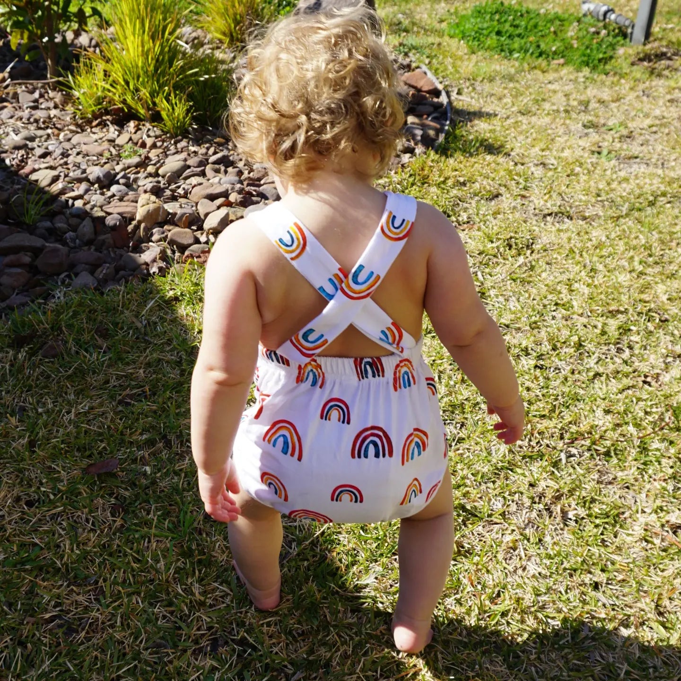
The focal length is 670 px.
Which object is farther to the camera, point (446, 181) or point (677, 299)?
point (446, 181)

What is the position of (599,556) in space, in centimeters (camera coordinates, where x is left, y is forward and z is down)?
(-86, 225, 72)

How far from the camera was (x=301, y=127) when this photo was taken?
1.41 m

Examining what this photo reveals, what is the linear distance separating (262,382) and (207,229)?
2134mm

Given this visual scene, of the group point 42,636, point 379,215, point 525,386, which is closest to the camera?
point 379,215

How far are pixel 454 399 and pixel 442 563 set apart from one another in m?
1.06

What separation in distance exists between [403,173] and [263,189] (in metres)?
0.93

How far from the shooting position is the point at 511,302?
333 centimetres

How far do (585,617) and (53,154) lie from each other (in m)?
3.76

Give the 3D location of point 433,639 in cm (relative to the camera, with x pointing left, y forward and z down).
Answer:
(-28, 202, 90)

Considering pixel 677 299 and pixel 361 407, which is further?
pixel 677 299

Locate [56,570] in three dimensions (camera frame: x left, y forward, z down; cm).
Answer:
(90, 212, 72)

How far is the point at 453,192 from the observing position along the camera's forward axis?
4148 mm

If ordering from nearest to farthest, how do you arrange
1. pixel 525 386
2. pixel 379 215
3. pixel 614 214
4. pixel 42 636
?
pixel 379 215
pixel 42 636
pixel 525 386
pixel 614 214

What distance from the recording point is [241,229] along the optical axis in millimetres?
1410

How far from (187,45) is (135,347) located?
2.94 m

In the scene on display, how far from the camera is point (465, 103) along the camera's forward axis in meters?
5.50

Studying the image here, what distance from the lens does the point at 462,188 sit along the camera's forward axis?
13.8 feet

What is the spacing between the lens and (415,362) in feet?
5.31

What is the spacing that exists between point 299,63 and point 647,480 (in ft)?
6.45

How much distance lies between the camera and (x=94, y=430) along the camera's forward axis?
8.42ft

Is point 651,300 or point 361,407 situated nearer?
point 361,407

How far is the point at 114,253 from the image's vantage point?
347cm
